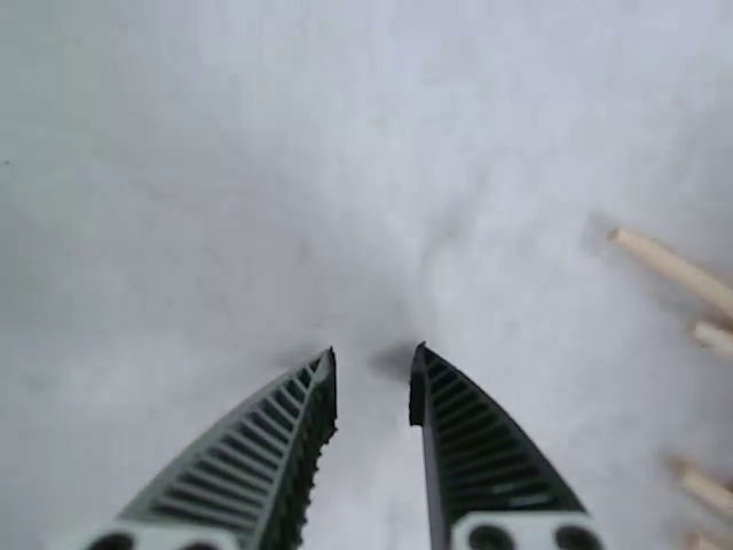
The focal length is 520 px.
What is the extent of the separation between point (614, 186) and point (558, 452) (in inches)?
2.60

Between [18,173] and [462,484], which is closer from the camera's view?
[462,484]

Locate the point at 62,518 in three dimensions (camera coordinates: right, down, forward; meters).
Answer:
(-0.082, 0.065, 0.140)

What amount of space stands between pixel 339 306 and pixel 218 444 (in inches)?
1.71

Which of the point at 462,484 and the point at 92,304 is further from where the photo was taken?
the point at 92,304

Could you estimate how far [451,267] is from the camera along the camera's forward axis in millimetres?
118

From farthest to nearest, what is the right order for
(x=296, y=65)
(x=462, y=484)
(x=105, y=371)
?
1. (x=105, y=371)
2. (x=296, y=65)
3. (x=462, y=484)

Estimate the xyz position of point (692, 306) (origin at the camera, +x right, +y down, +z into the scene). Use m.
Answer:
(0.074, 0.007, 0.119)

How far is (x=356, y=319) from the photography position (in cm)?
12.2

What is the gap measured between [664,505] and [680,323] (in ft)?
0.16

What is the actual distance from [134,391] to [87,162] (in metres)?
0.06

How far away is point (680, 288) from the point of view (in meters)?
0.12

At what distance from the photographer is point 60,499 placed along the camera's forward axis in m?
0.14

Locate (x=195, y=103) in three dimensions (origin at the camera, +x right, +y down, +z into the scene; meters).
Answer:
(-0.037, -0.037, 0.111)

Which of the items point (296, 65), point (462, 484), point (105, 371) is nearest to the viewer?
point (462, 484)

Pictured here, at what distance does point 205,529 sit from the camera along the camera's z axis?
0.07 m

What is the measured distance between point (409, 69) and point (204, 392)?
0.294 ft

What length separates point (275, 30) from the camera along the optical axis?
0.11 meters

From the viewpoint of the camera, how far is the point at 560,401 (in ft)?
0.41

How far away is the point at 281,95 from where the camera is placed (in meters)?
0.11

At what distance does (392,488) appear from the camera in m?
0.13

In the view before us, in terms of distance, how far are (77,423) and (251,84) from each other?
0.312ft
